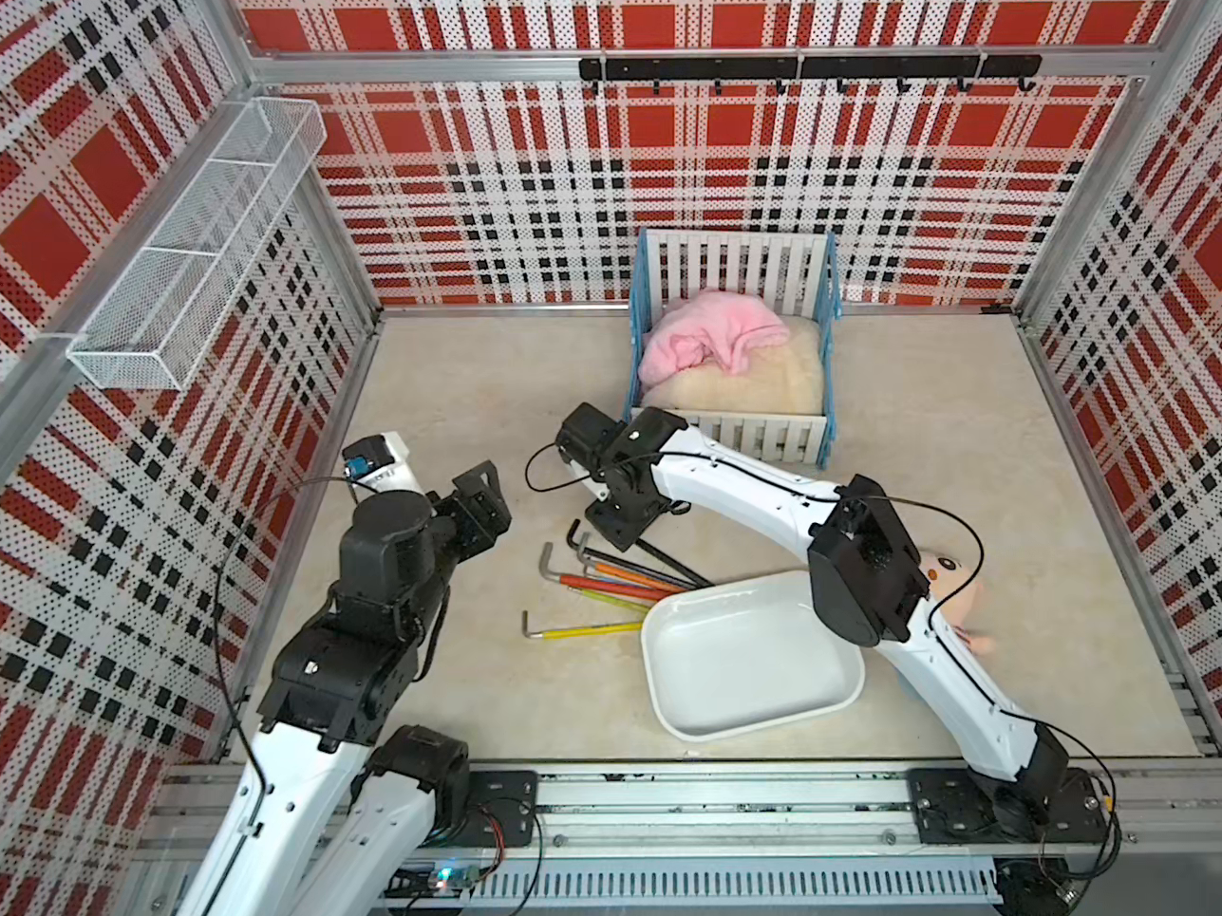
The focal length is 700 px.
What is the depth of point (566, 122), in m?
1.01
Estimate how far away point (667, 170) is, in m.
1.08
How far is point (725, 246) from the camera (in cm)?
105.4
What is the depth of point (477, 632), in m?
0.88
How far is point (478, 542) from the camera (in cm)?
64.2
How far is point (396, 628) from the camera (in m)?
0.52
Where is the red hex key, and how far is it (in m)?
(547, 550), 0.942 m
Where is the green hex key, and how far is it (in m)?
(589, 594), 0.909 m
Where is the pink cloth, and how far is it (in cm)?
(719, 330), 98.3 cm
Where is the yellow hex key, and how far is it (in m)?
(609, 627), 0.874 m
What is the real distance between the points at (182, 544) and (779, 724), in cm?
70.8
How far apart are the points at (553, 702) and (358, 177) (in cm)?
81.1
